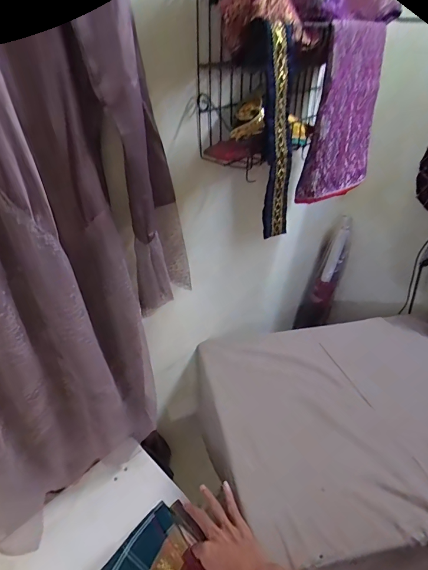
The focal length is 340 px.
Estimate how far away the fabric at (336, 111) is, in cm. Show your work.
Endpoints: (366, 21), (327, 198)
Real size ≈ 37.0 cm
Size in the image = √((366 - 327)² + (198 - 21)²) = 181 px
Depth = focal length · real size / size in the image = 340 · 37.0 / 181 = 69.5 cm
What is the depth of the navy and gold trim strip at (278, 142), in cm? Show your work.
Endpoints: (279, 22), (277, 236)
Real size ≈ 33.9 cm
Size in the image = √((279 - 277)² + (236 - 22)²) = 214 px
Depth = focal length · real size / size in the image = 340 · 33.9 / 214 = 53.9 cm
